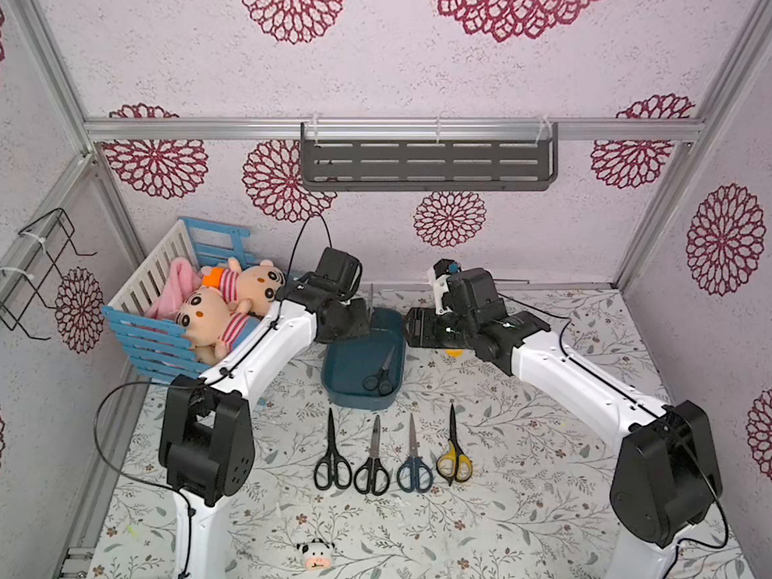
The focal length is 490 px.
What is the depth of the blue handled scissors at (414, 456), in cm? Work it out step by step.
Opposite edges: (414, 422), (414, 490)
True span ≈ 13.7 cm
Apparent span = 490 - 422 = 68 px
Distance from the camera = focal length · true span / apparent span = 490 · 13.7 / 68 = 98.7 cm
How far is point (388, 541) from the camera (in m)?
0.851
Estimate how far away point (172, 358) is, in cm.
98.6
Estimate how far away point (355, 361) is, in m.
1.090
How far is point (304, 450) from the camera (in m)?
0.963
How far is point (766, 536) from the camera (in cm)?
83.9
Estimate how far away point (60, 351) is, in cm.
91.8
